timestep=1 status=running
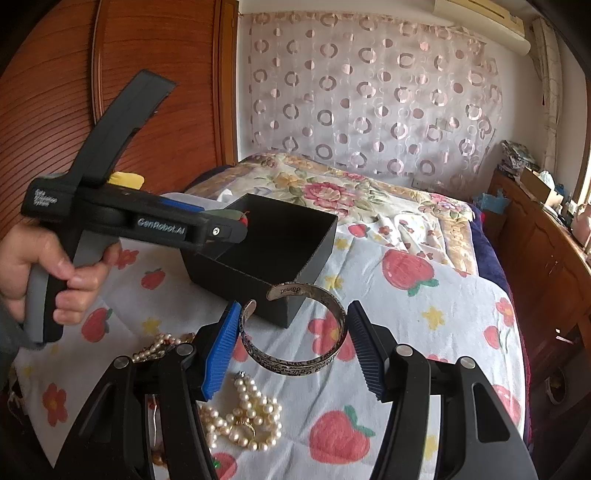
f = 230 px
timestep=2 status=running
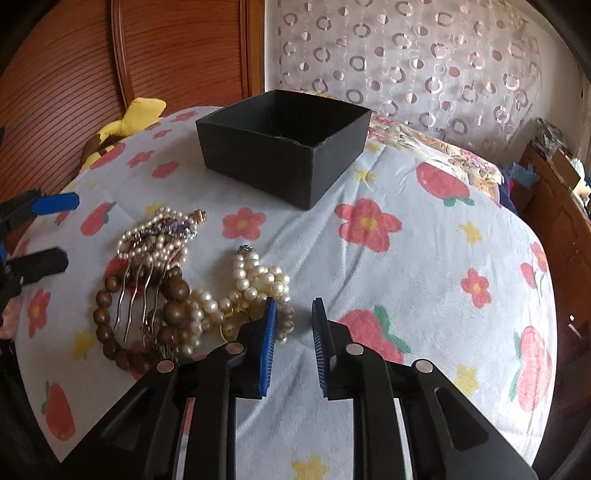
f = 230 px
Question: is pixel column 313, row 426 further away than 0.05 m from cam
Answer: yes

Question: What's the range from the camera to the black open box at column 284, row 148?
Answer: 0.145 m

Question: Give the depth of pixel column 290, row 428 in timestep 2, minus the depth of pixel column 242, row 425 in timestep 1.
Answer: -0.040 m

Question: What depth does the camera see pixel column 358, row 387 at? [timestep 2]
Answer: 0.063 m

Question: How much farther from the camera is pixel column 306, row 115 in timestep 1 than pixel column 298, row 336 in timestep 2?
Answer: 1.656 m

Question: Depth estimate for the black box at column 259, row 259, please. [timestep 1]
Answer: 0.275 m

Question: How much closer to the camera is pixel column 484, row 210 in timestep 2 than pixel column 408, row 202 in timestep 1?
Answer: 0.845 m

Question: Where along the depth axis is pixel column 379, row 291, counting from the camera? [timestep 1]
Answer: 0.245 m

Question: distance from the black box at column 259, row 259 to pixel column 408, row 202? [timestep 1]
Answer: 1.019 m

